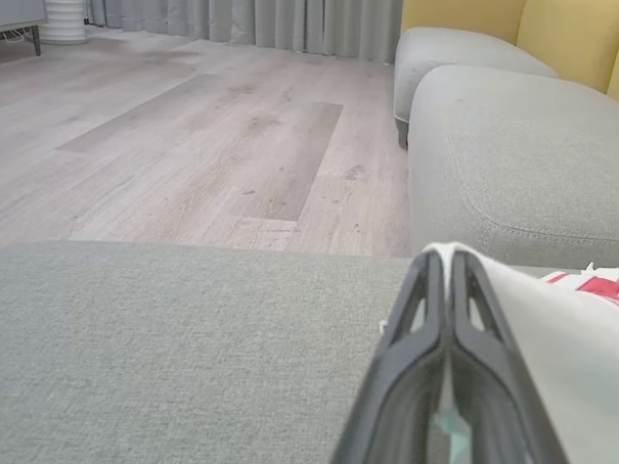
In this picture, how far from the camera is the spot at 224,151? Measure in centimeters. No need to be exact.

165

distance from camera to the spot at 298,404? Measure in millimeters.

247

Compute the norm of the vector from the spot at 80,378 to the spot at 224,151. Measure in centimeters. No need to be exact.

142

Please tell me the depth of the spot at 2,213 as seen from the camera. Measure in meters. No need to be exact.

1.24

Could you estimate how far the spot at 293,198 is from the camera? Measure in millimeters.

1367

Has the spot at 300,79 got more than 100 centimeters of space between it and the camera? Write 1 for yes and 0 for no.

1

